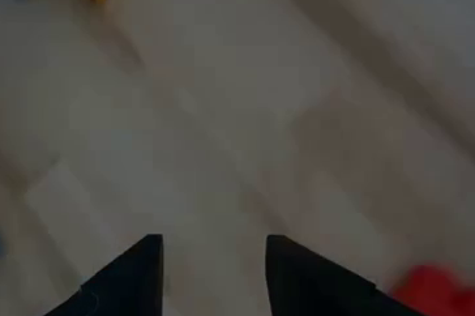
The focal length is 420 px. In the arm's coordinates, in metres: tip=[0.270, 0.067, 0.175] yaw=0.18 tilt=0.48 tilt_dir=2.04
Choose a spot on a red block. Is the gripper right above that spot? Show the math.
Red block: at (448, 300)
Where the gripper would land: (232, 232)
Gap right in the picture: about 0.127 m
Gap up in the picture: about -0.038 m
Picture right, in the arm's axes = (cos(yaw), sin(yaw)) = (cos(0.18), sin(0.18)) = (0.984, 0.179)
Picture up, in the arm's axes = (-sin(yaw), cos(yaw)) = (-0.179, 0.984)
Move = gap right * picture right + gap up * picture up = 0.127 * (0.984, 0.179) + (-0.038) * (-0.179, 0.984) = (0.132, -0.015) m
Target = tip + move = (0.270, 0.067) + (0.132, -0.015) = (0.402, 0.052) m
Length of the move = sqrt(0.132^2 + (-0.015)^2) = 0.133 m
Lined up (within 0.02 m)? 0.133 >= 0.02, so no
